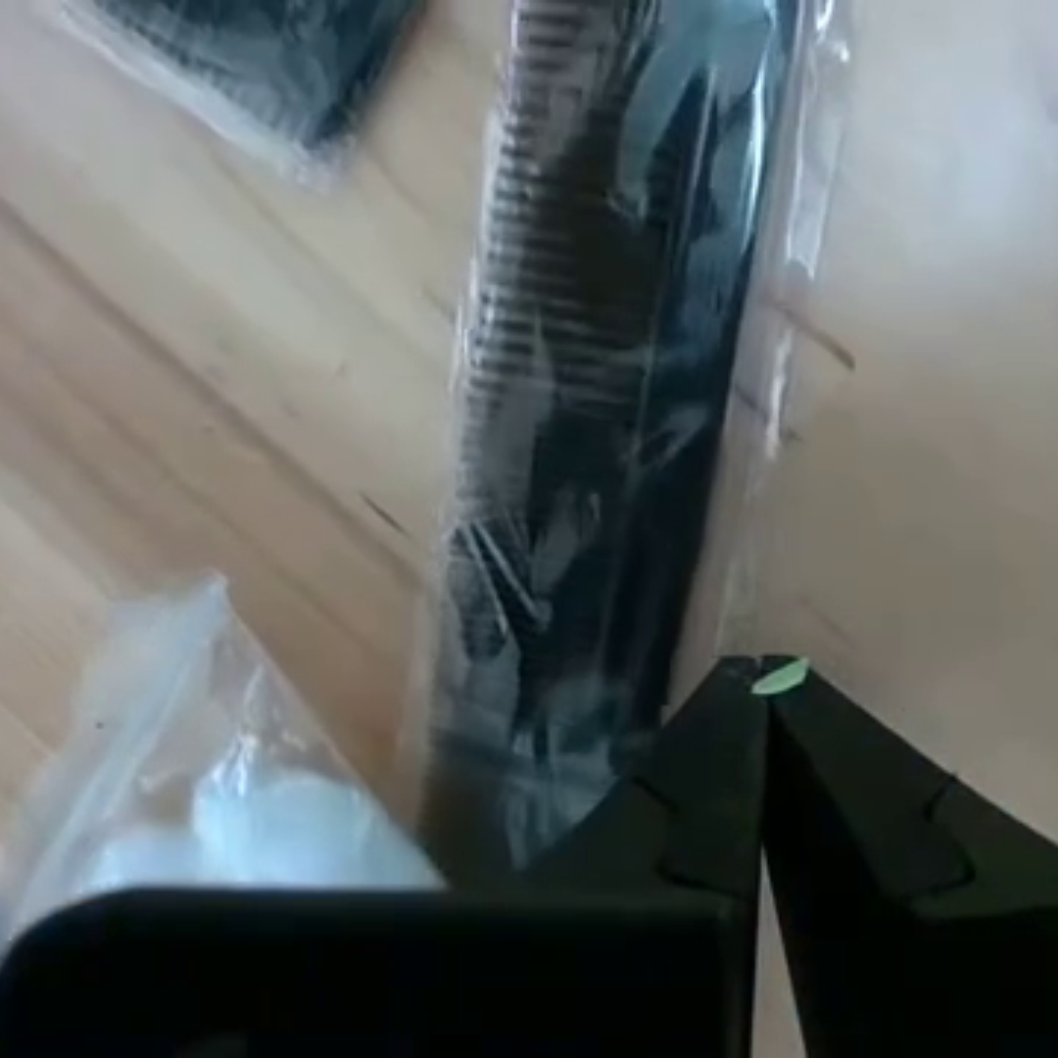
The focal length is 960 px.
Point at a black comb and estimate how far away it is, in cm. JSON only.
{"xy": [642, 119], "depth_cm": 9.9}
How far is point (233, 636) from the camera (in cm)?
12.3
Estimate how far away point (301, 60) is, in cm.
10.8
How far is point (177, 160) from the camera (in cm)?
11.4
